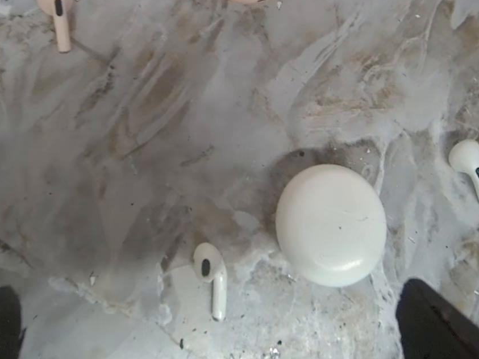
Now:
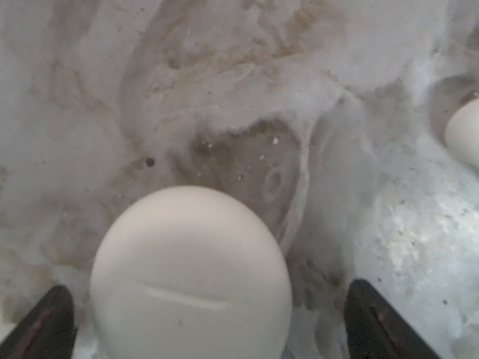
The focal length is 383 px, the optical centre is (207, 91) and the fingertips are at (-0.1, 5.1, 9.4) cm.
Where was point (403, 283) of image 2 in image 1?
[427, 235]
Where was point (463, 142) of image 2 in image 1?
[458, 159]
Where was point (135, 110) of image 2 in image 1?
[296, 124]
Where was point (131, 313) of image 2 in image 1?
[316, 219]
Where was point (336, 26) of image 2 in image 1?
[399, 98]
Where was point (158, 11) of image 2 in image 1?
[314, 74]
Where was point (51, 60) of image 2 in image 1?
[252, 88]
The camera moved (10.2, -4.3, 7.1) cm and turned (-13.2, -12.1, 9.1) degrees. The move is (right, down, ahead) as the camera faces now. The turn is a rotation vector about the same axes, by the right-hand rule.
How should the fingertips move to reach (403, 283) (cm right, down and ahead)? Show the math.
Match in image 1: (427, 235)
Lens distortion: small
With the camera's turn undone = (427, 235) rotated by (13.2, 12.1, -9.1) degrees = (552, 110)
Disparity in y = 110 - 283 = -173 px
Pixels from centre = 110 - 91 = 19 px
Depth = (focal length * move down - pixels from centre * move ahead) / disparity = (383 * (-4.3) - 19 * 7.1) / (-173) = (-1646.9 - 134.9) / (-173) = -1781.8 / (-173) = 10.3 cm
Right of the camera ~ 5.3 cm
Down from the camera ~ 4.8 cm
From the fingertips = (right, down, depth) - fingertips = (5.3, 4.8, 10.3) - (-0.1, 5.1, 9.4) = (5.4, -0.3, 0.9) cm
Between the fingers? no
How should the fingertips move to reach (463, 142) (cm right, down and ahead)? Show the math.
Match in image 1: (458, 159)
Lens distortion: small
With the camera's turn undone = (458, 159) rotated by (13.2, 12.1, -9.1) degrees = (595, 19)
Disparity in x = 595 - 463 = 132 px
Pixels from centre = 595 - 207 = 388 px
Depth = (focal length * move right - pixels from centre * move ahead) / disparity = (383 * 10.2 - 388 * 7.1) / 132 = (3906.6 - 2754.8) / 132 = 1151.8 / 132 = 8.7 cm
Right of the camera = (x - centre x) * depth / focal length = (463 - 207) * 8.7 / 383 = 5.8 cm
Down from the camera = (y - centre y) * depth / focal length = (142 - 91) * 8.7 / 383 = 1.2 cm
From the fingertips = (right, down, depth) - fingertips = (5.8, 1.2, 8.7) - (-0.1, 5.1, 9.4) = (5.9, -3.9, -0.7) cm
Between the fingers? no
